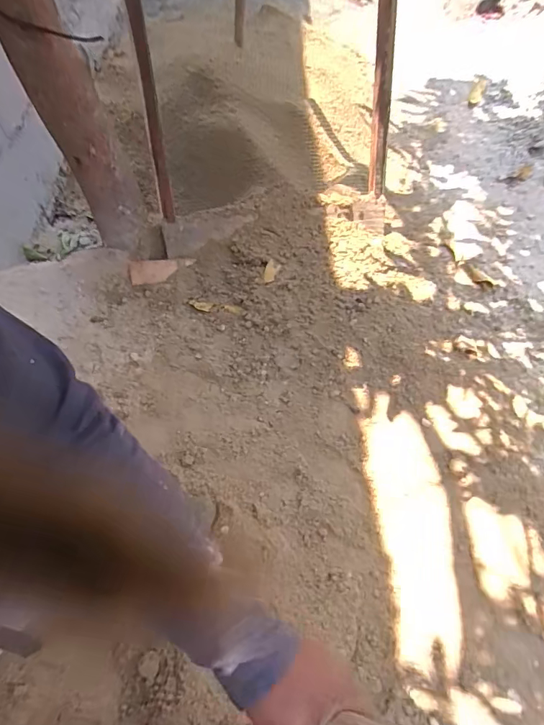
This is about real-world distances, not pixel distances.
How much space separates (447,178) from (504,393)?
1.339 m

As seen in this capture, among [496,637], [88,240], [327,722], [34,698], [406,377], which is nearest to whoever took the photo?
[327,722]

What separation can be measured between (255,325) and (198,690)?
1092 millimetres

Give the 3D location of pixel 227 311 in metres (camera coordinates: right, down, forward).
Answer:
(-0.170, -0.194, 1.651)

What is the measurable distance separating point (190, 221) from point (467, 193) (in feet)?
4.660

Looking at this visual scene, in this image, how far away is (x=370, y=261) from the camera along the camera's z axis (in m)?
1.774

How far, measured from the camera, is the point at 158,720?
1020 millimetres

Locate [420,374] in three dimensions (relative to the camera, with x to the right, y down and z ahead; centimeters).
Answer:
(52.0, 4.2, 153.1)

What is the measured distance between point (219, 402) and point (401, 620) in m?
0.841

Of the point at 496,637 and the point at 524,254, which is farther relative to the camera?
the point at 524,254

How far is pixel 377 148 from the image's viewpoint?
5.781 ft

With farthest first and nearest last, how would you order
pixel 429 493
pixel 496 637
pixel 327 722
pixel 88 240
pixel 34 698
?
pixel 88 240 > pixel 429 493 > pixel 496 637 > pixel 34 698 > pixel 327 722

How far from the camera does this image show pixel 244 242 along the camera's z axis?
67.17 inches

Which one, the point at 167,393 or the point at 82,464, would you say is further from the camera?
the point at 167,393

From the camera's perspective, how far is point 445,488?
139.6cm

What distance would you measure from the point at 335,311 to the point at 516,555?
970mm

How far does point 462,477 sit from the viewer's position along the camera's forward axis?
1395 mm

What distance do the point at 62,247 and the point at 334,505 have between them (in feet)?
4.903

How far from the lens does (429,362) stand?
5.064 ft

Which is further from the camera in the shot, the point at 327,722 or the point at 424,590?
the point at 424,590

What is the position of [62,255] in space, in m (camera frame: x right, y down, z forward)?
(-0.844, -0.430, 1.761)

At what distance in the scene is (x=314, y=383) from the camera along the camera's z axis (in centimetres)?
154.6

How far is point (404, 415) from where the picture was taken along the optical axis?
1.484 metres
